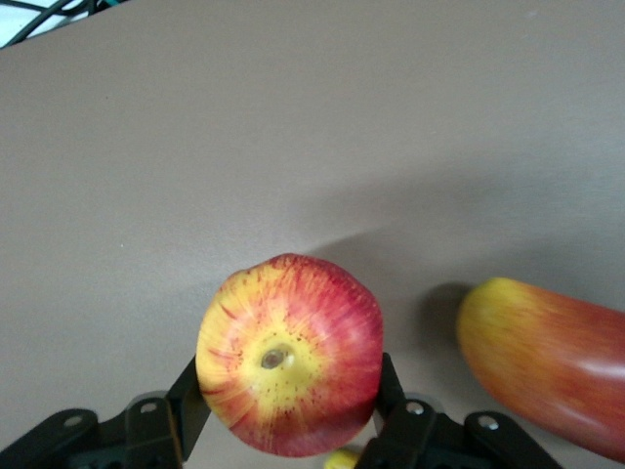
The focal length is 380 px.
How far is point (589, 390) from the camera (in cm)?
15.3
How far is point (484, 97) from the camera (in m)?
0.213
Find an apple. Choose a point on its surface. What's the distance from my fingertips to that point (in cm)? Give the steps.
Where the fingertips would meet: at (291, 381), depth ≈ 16.4 cm
Apple: at (289, 354), depth ≈ 12.2 cm
Forward = object depth - fingertip depth = 12.2 - 16.4 = -4.2 cm
Right of the fingertips ≈ 0.2 cm
Down from the fingertips ≈ -2.5 cm
Distance = √(forward² + right² + down²) = √((-4.2)² + 0.2² + (-2.5)²) = 4.9 cm
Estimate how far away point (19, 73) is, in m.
0.244
